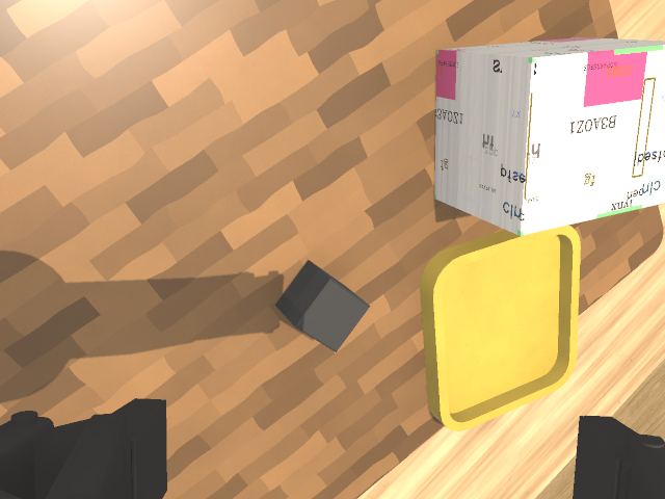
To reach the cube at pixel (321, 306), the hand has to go left.
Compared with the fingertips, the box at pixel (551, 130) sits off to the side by 3 inches right.
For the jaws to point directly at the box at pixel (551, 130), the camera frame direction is up.
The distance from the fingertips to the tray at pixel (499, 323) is 11 inches.
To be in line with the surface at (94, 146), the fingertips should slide 4 inches left.
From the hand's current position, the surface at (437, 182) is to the right.
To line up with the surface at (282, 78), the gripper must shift left.
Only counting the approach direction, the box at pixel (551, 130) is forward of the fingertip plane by 6 inches.
